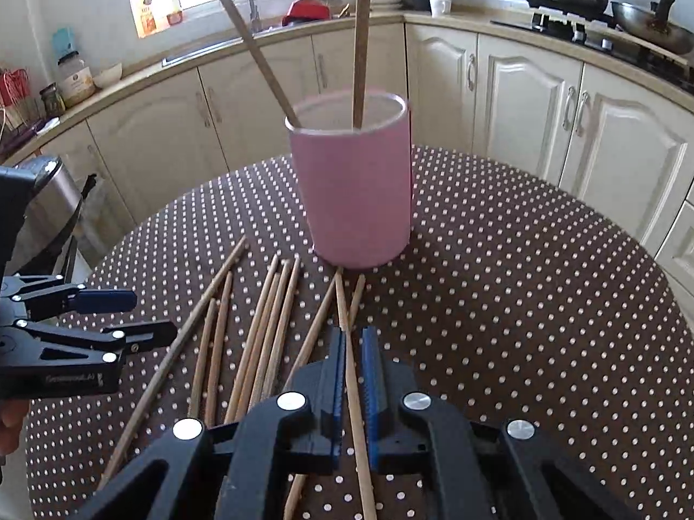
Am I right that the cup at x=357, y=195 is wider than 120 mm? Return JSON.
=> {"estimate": false}
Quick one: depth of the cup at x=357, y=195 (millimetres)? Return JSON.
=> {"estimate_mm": 208}
